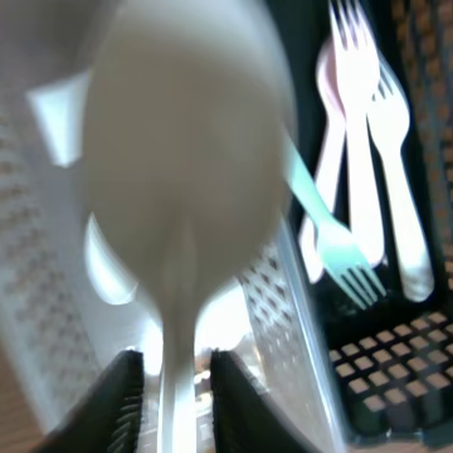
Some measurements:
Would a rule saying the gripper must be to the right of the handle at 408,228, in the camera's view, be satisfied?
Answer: No
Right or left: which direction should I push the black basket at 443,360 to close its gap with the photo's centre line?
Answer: Left
